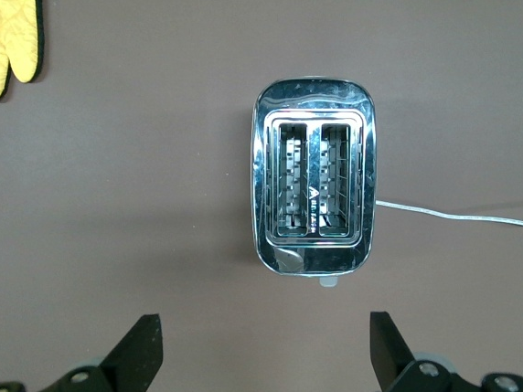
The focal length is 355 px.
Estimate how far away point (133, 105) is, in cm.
61.0
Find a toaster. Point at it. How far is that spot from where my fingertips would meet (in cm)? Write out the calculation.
Where the fingertips would meet: pixel (266, 319), depth ≈ 16.4 cm
Toaster: pixel (313, 179), depth ≈ 43.7 cm
Forward = object depth - fingertip depth = 43.7 - 16.4 = 27.3 cm
Right of the fingertips ≈ 4.0 cm
Down from the fingertips ≈ -7.3 cm
Total distance = √(forward² + right² + down²) = √(27.3² + 4.0² + (-7.3)²) = 28.5 cm
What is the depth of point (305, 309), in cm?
64.5
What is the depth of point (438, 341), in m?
0.65
